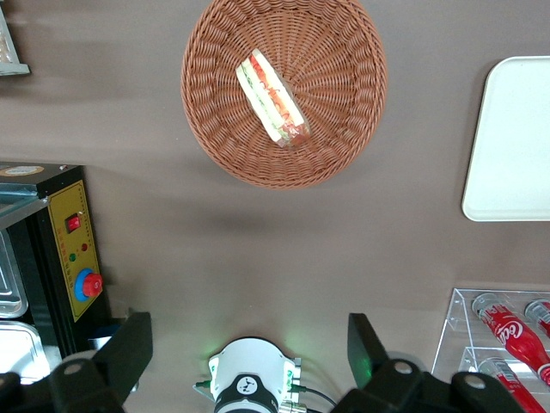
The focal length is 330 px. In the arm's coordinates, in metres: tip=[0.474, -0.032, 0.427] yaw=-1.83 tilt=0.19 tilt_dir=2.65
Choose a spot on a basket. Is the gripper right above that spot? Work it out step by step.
Basket: pixel (321, 43)
Spot straight below the gripper: (279, 157)
Gap right in the image: about 0.064 m
Gap up in the image: about 0.169 m
Image right, in the arm's axes = (cos(yaw), sin(yaw)) = (cos(-1.83), sin(-1.83)) = (-0.256, -0.967)
Image up, in the arm's axes = (-sin(yaw), cos(yaw)) = (0.967, -0.256)
Move = gap right * image right + gap up * image up = 0.064 * (-0.256, -0.967) + 0.169 * (0.967, -0.256) = (0.147, -0.105) m
Target = tip + move = (0.474, -0.032) + (0.147, -0.105) = (0.621, -0.137) m
Distance to move = sqrt(0.147^2 + (-0.105)^2) = 0.181 m
Lined up (within 0.02 m)? 0.181 >= 0.02, so no
